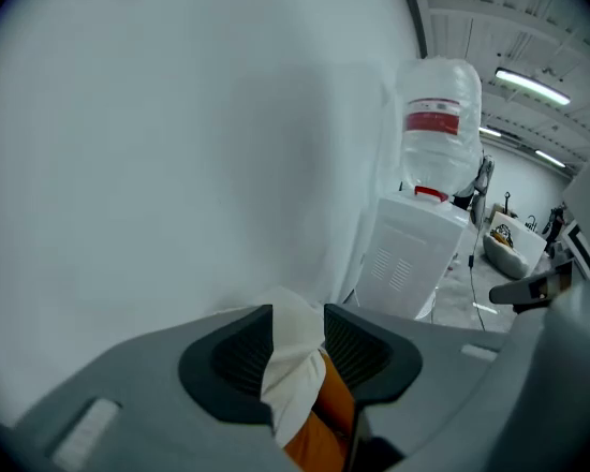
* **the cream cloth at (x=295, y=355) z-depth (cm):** 14.8
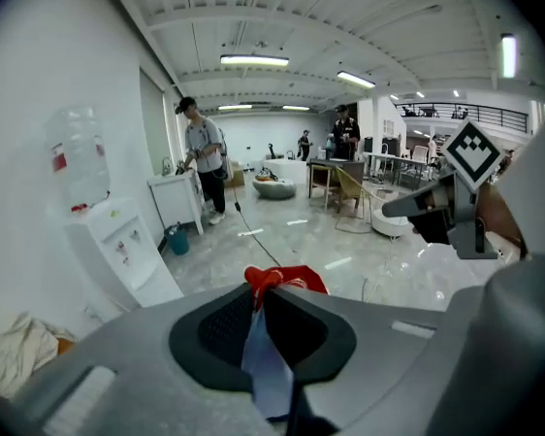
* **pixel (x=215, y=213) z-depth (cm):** 206.5
